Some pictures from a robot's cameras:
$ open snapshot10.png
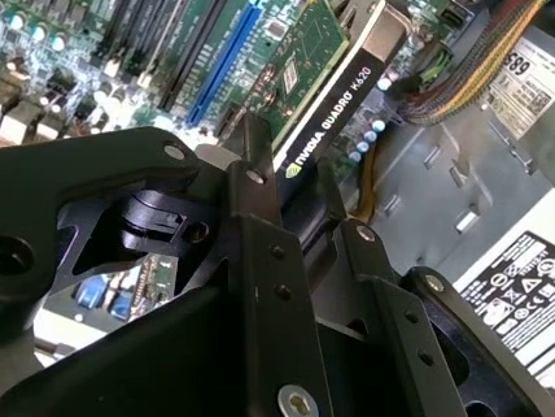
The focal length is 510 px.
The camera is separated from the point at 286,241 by 97 mm.
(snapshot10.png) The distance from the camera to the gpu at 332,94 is 127 mm.
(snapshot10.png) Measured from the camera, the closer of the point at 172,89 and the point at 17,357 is the point at 17,357.
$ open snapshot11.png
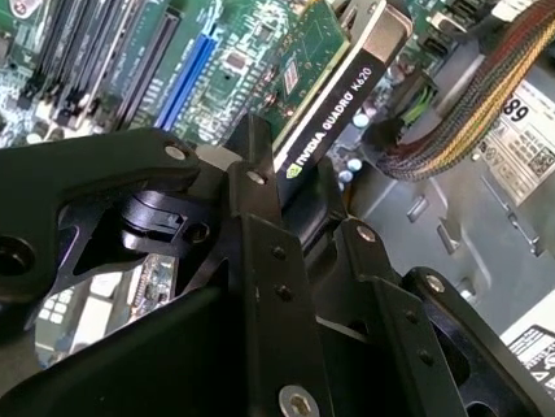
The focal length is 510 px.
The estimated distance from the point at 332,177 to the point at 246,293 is 68 mm.
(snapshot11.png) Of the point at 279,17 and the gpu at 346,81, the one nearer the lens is the gpu at 346,81.
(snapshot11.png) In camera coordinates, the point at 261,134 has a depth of 140 mm.
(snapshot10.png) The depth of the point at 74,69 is 320 mm.
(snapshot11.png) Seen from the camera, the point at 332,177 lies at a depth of 141 mm.
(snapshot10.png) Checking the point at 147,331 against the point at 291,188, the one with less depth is the point at 147,331.
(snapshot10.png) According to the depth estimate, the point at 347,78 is 126 mm from the camera.
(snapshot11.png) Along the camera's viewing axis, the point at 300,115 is 133 mm out.
